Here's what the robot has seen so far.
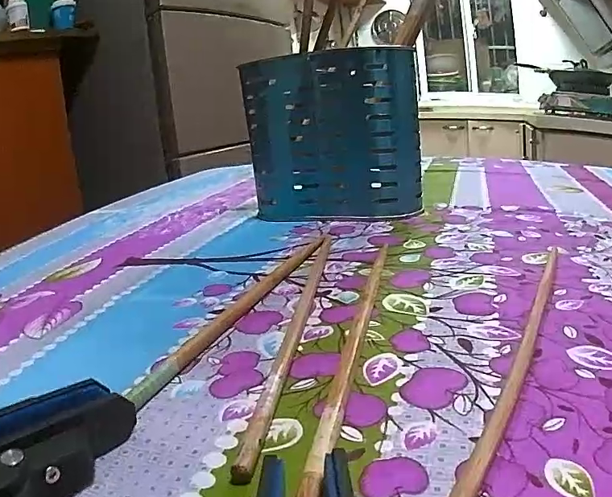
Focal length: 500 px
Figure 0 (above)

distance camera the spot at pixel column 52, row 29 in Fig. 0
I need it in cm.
94.5 cm

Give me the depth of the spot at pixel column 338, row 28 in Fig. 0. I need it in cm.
343.1 cm

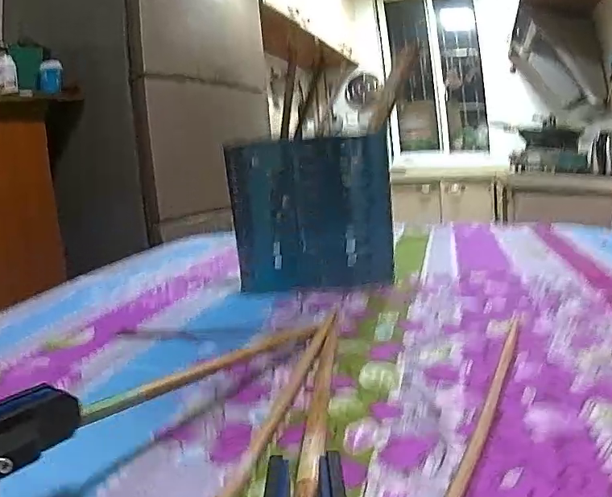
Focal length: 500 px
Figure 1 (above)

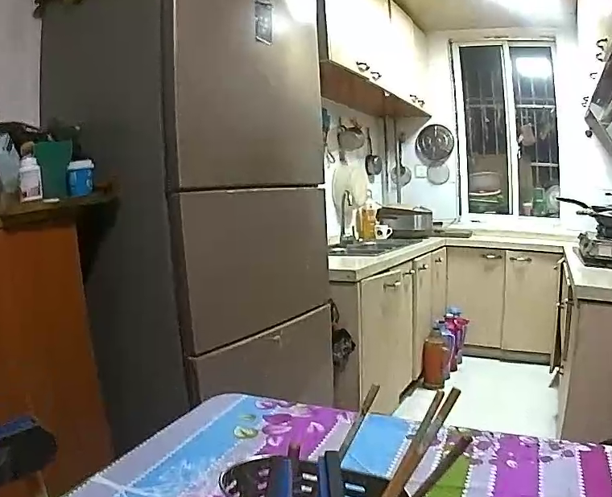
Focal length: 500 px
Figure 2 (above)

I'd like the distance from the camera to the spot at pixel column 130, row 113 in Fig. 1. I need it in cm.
106.7 cm

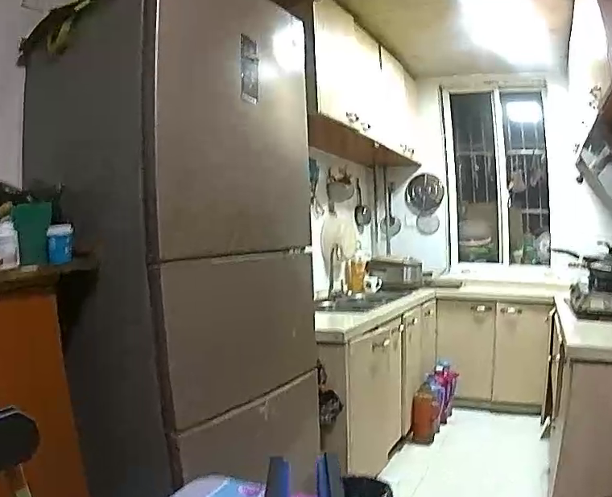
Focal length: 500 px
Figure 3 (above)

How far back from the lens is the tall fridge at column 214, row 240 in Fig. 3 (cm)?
105.3 cm

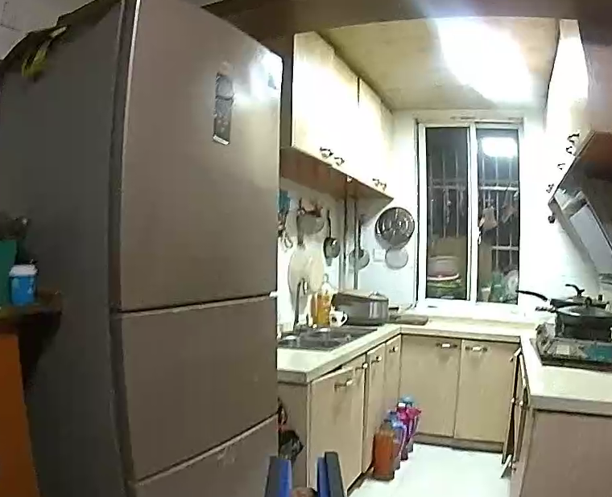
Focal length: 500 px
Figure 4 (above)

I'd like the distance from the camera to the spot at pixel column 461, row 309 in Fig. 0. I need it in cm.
22.2 cm

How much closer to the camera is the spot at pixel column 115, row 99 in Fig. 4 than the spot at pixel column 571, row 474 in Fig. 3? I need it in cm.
49.2 cm

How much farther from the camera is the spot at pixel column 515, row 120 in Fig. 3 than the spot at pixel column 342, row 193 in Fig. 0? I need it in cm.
292.1 cm

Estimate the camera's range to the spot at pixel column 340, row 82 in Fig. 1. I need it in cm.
368.0 cm

